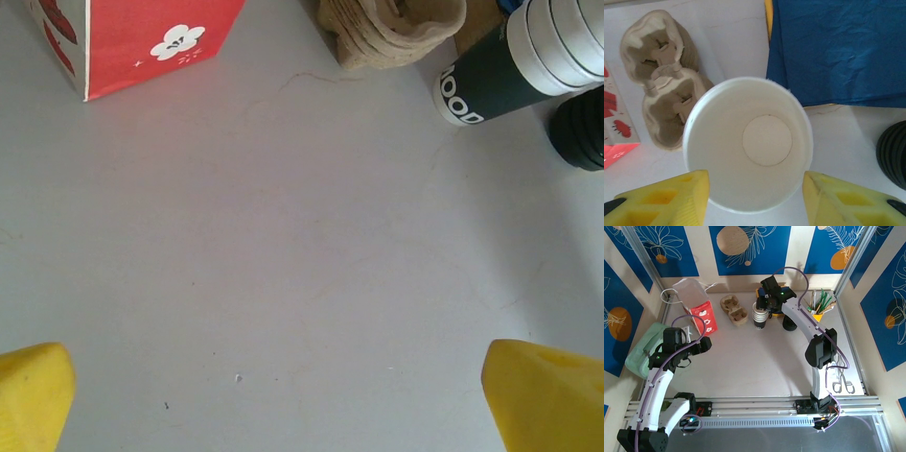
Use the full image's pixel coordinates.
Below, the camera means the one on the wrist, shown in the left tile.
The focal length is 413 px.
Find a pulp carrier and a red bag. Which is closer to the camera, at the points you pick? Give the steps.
Pulp carrier: pixel (390, 7), depth ≈ 35.2 cm
Red bag: pixel (145, 23), depth ≈ 21.8 cm
Compare the depths: 21.8 < 35.2
Closer to the camera: red bag
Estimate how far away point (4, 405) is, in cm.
7.2
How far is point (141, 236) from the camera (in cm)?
27.5
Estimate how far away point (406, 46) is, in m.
0.311
